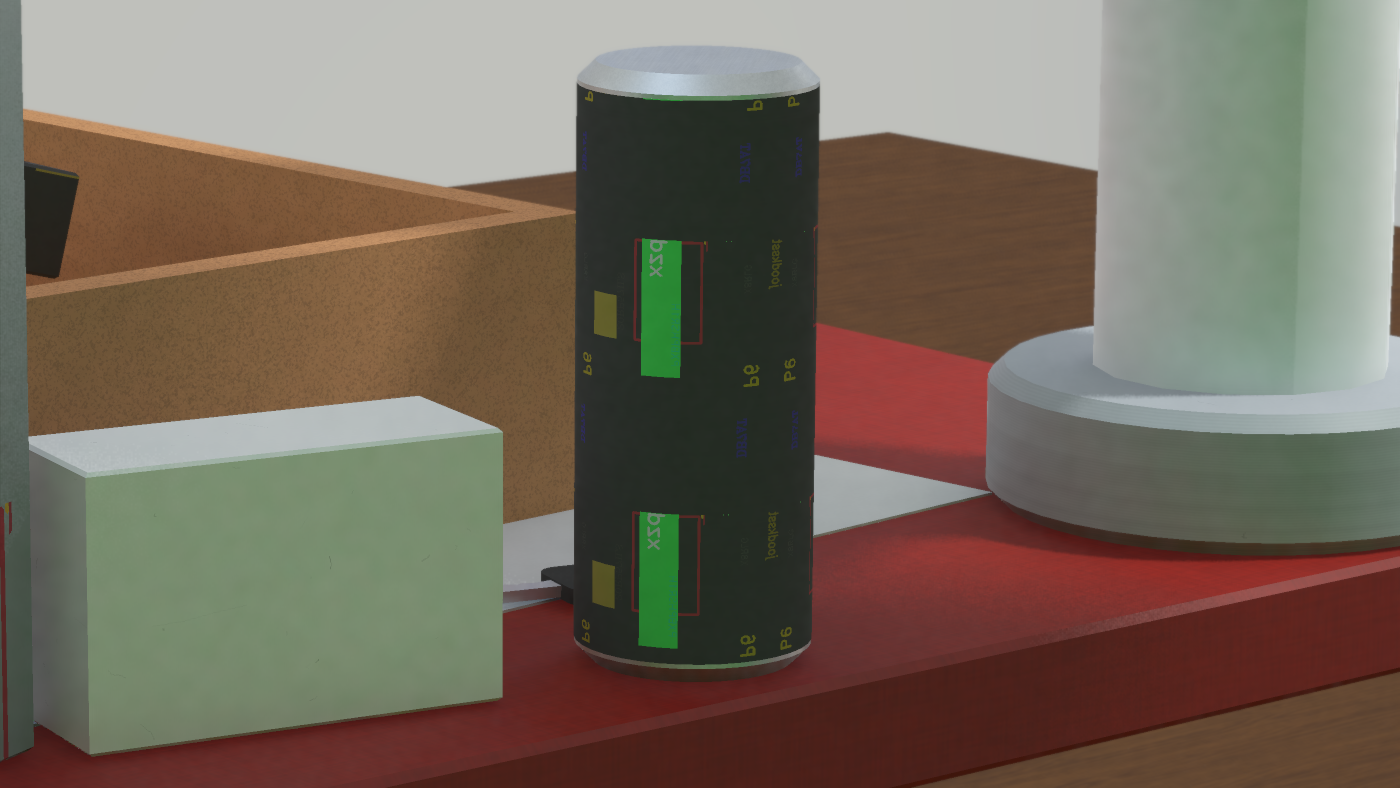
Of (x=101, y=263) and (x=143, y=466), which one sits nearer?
(x=143, y=466)

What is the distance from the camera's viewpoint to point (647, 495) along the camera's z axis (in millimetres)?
1098

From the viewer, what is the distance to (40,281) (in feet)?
4.578

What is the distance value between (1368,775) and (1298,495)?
299.3cm

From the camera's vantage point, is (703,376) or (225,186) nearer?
(703,376)

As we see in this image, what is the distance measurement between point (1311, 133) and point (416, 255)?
0.720ft

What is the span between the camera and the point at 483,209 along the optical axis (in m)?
1.262

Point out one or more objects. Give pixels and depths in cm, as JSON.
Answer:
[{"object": "can", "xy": [695, 360], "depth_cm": 109.0}]

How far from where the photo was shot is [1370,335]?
1.257 meters

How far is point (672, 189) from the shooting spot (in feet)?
3.553

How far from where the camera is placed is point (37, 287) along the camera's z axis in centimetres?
114.8

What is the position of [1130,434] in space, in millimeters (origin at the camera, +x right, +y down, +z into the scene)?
(104, 10, 1229)

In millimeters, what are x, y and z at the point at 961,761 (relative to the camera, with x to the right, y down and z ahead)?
(59, 83, 1141)

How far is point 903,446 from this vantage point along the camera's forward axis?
1346mm

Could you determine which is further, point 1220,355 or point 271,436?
point 1220,355

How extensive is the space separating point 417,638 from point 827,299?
513.1 cm

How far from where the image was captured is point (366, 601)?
106.8cm

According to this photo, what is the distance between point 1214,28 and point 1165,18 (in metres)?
0.013
